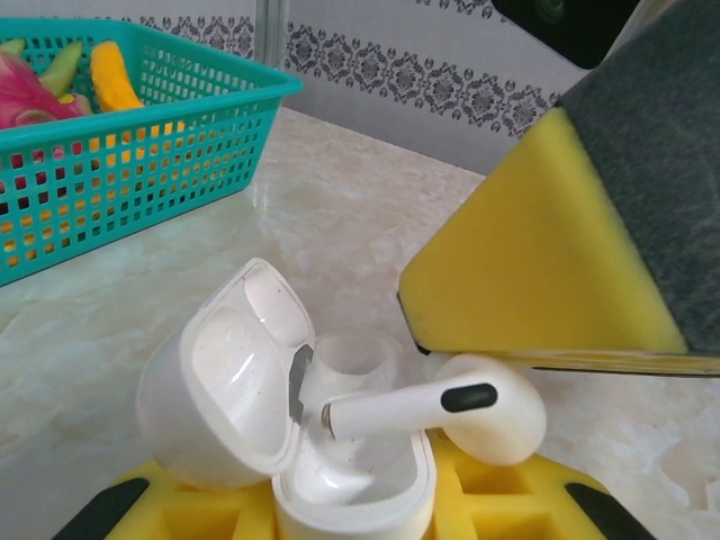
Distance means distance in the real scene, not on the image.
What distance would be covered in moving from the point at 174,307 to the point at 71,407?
85 mm

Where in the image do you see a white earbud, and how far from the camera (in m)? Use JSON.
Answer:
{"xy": [450, 407], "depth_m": 0.065}

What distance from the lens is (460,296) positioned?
0.071m

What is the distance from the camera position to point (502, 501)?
57 mm

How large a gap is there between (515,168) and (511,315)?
0.021 metres

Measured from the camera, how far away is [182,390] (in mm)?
46

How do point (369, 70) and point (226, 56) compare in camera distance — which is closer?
point (226, 56)

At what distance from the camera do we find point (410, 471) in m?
0.058

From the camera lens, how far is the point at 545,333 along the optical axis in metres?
0.060

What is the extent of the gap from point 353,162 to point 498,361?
490 mm

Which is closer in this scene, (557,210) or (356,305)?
(557,210)

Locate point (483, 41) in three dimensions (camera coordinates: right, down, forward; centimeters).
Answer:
(17.3, -30.8, 58.1)

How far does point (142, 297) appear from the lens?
28.7 cm

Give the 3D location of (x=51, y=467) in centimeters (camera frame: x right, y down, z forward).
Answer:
(-13.2, 8.5, 19.2)

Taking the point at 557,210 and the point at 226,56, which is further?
the point at 226,56

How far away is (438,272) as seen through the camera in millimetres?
74

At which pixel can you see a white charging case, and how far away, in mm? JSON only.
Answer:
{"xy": [351, 478], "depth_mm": 59}

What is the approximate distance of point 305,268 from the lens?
345 millimetres

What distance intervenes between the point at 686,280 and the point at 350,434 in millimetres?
48
